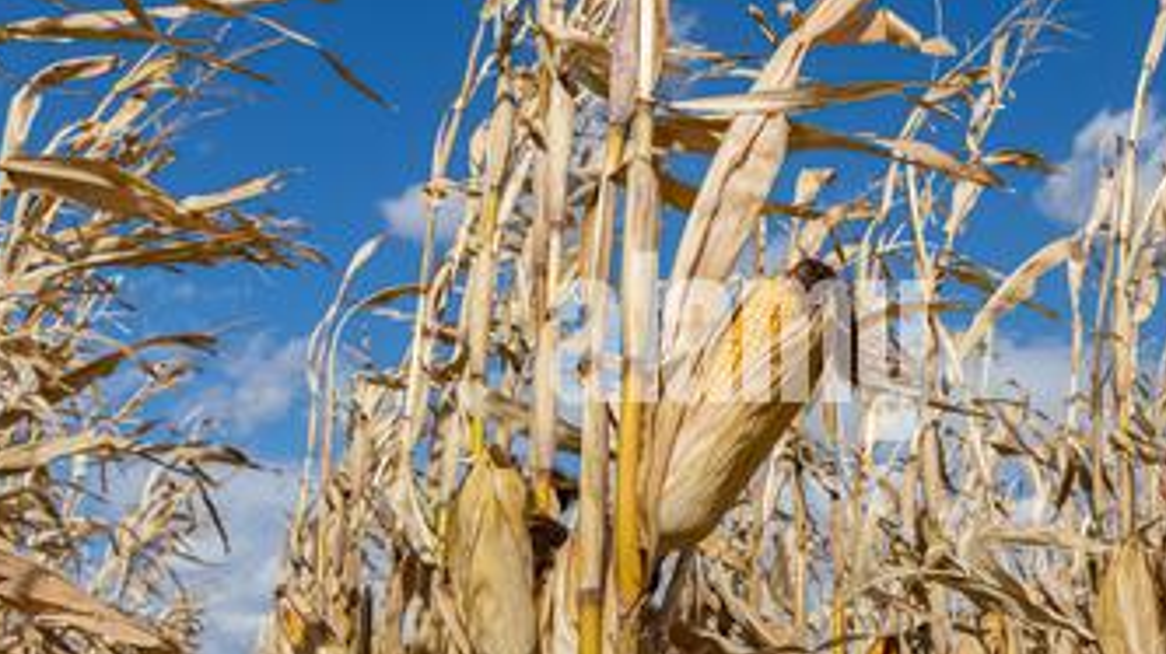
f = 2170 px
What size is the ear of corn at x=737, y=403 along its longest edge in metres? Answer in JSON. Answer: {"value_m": 0.21}
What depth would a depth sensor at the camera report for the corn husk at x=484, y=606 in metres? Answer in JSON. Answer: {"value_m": 1.57}
